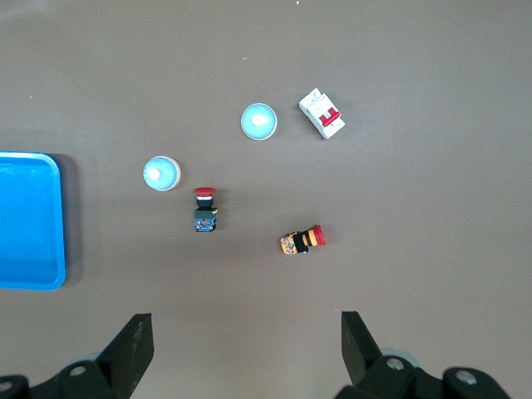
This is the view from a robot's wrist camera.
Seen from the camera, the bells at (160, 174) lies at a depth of 0.557 m.
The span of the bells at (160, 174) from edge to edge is 0.062 m.
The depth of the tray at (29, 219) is 0.623 m.
